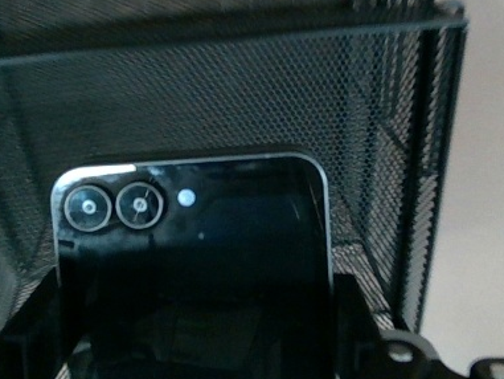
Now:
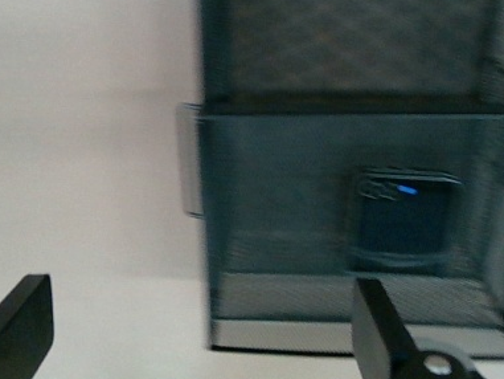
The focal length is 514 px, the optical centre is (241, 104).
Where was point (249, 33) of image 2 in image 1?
out of view
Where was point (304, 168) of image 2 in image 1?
[127, 127]
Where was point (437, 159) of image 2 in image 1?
[300, 96]
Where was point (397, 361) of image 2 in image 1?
on the gripper
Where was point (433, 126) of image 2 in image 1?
[290, 53]
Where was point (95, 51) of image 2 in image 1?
out of view
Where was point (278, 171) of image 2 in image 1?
[92, 135]
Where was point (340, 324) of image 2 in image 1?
hidden
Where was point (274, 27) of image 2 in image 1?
out of view
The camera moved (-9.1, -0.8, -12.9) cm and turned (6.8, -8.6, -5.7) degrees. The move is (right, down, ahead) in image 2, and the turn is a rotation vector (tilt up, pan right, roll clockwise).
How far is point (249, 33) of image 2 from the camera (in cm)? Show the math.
Same point in image 1: out of view, so can't triangulate
Depth ≈ 46.9 cm
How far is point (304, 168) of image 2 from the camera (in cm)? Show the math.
Same point in image 1: (127, 127)
Lens distortion: small
Without the rotation = (127, 127) rotated by (-6.8, 8.6, 5.7) degrees = (200, 180)
Shift in x = 200 − 304 = -104 px
Pixels from centre = 200 − 241 = -41 px
Depth = (focal length × move right − pixels from centre × move ahead) / shift = (514 × (-9.1) − (-41) × (-12.9)) / (-104) = (-4677.4 − 528.9) / (-104) = -5206.3 / (-104) = 50.1 cm
